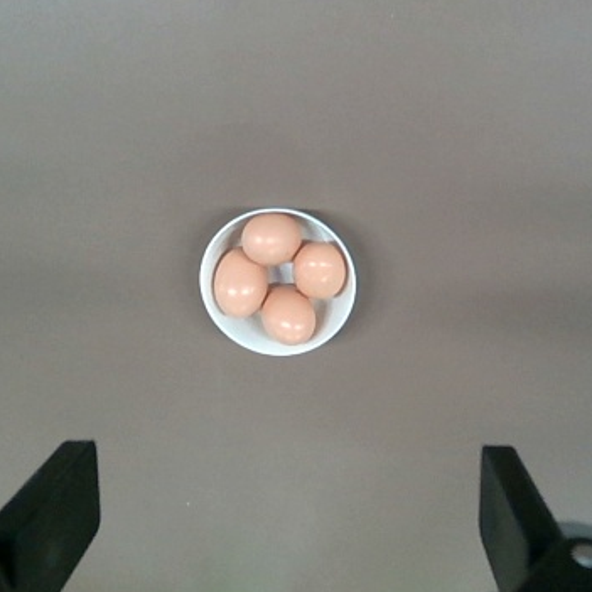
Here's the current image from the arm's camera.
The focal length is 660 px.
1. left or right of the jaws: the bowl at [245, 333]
left
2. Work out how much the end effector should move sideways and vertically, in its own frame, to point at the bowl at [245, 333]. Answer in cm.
left: 5.9; down: 6.9
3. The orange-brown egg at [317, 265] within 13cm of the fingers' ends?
No
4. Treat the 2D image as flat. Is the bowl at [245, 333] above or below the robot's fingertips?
Above
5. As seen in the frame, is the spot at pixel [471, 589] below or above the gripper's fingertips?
Below
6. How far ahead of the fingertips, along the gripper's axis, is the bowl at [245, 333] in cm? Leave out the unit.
34.7
